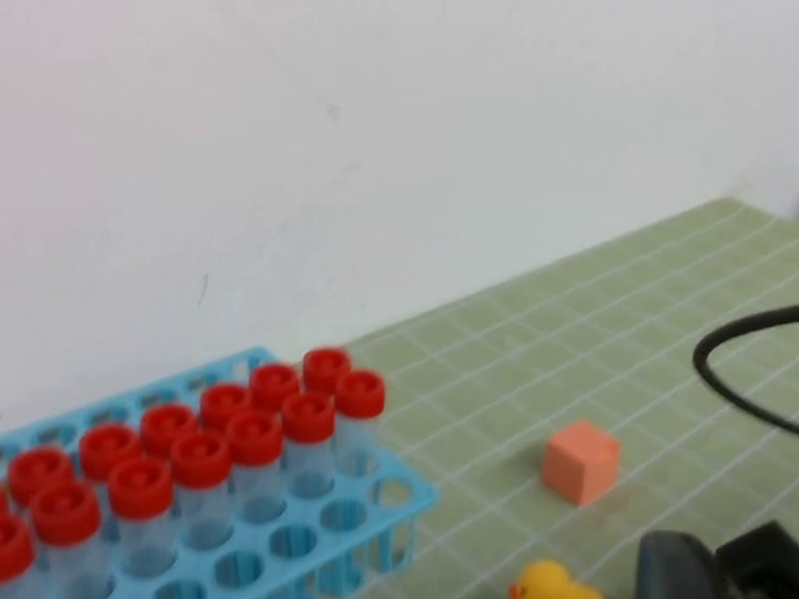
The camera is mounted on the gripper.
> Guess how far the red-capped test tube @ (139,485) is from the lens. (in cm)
~44.0 cm
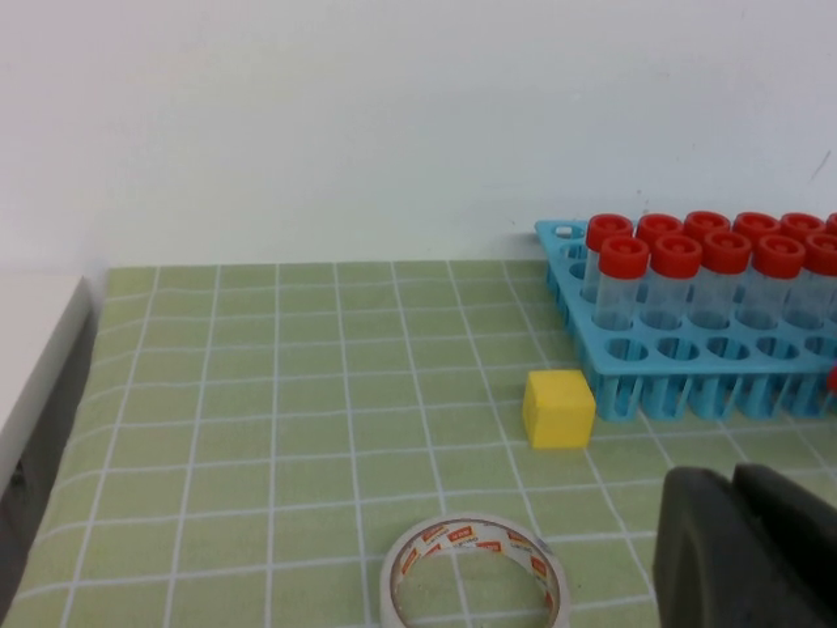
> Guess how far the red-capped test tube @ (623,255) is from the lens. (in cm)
~48.1 cm
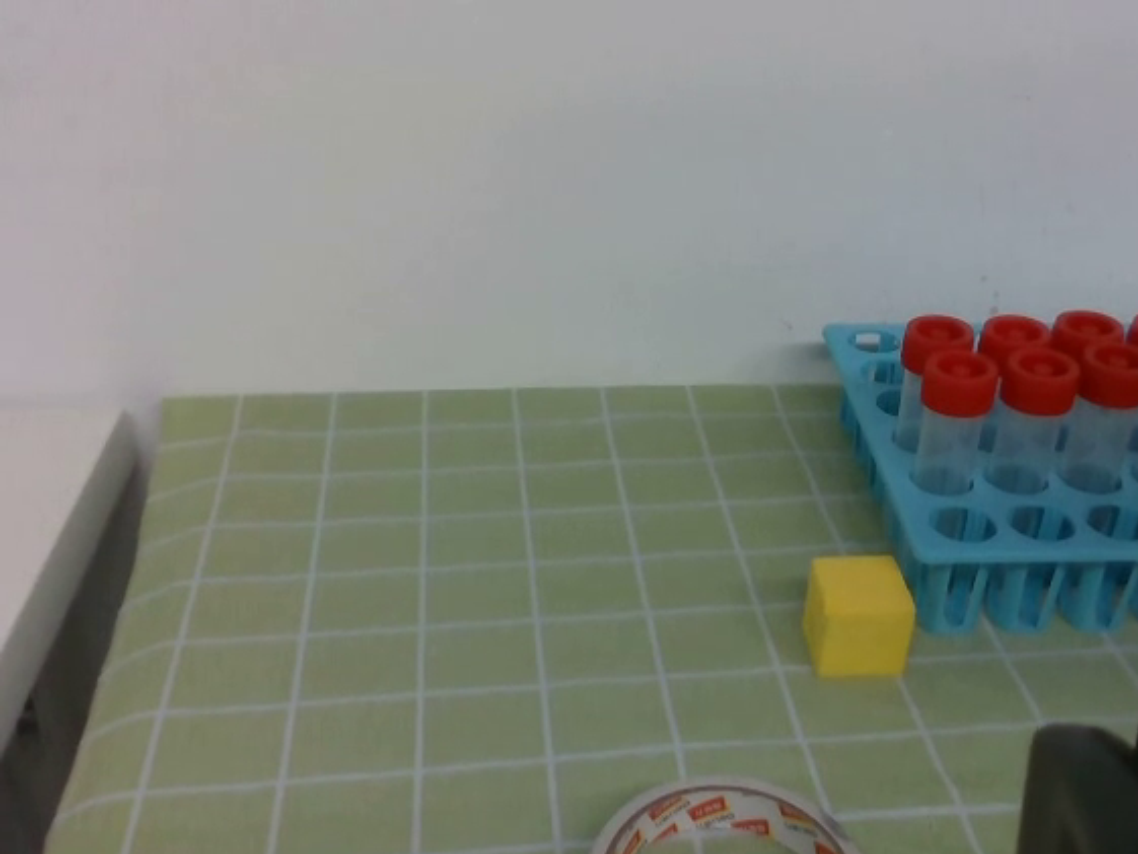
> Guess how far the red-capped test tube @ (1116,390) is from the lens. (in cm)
~49.3 cm
